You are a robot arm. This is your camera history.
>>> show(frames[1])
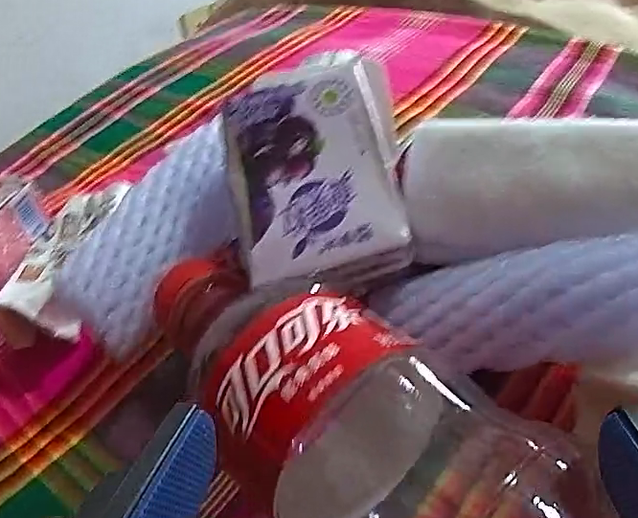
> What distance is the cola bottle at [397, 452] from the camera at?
about 12.1 centimeters
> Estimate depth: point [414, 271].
about 18.6 centimeters
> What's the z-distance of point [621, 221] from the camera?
about 14.5 centimeters
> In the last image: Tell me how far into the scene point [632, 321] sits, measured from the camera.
about 13.2 centimeters
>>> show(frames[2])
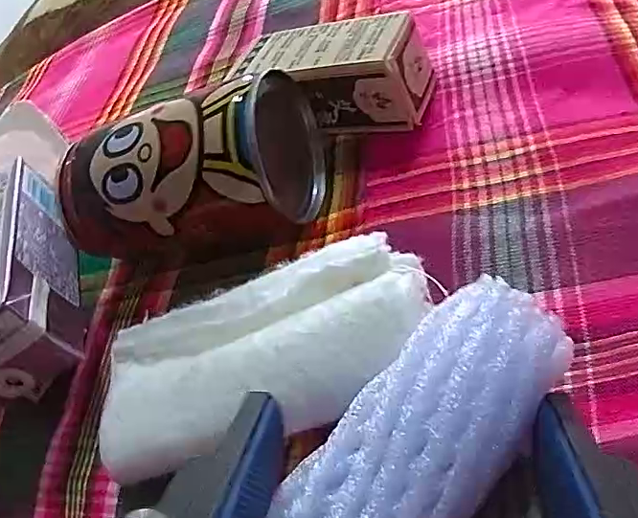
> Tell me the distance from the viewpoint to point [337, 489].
about 10.4 centimeters
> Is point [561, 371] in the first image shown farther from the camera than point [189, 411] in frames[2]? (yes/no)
yes
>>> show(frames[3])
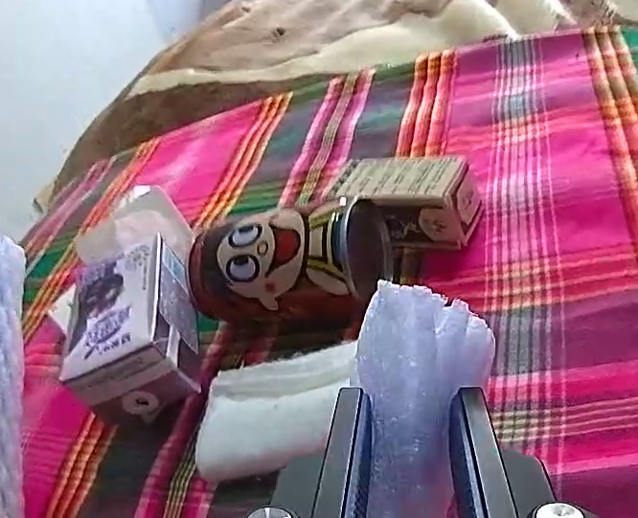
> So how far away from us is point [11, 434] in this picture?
about 17.8 centimeters
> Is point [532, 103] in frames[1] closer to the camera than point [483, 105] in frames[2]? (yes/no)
no
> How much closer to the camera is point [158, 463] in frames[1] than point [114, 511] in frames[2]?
6.0 centimeters
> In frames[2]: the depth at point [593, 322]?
about 12.9 centimeters
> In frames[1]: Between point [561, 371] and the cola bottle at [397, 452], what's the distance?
about 8.8 centimeters
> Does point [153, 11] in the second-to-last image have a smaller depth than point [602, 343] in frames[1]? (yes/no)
no
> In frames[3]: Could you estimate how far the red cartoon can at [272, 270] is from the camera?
about 24.6 centimeters
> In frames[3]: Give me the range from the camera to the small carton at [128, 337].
about 22.4 centimeters
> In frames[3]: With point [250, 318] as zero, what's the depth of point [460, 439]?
about -17.2 centimeters
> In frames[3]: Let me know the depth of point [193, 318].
about 26.8 centimeters
